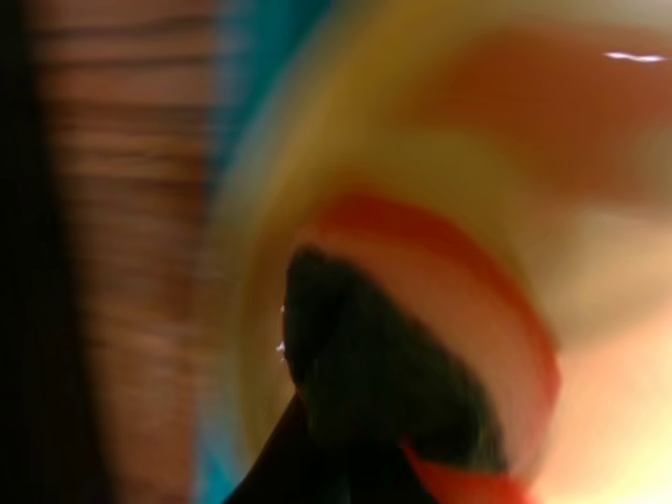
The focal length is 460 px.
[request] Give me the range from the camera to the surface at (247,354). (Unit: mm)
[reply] about 109 mm
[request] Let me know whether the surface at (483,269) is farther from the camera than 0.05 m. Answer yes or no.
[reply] yes
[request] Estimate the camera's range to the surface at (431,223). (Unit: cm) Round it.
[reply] about 8 cm
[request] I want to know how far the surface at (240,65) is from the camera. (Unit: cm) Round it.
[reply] about 8 cm
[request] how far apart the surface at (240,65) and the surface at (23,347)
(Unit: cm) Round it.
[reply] about 11 cm
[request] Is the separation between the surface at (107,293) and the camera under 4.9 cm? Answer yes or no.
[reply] no
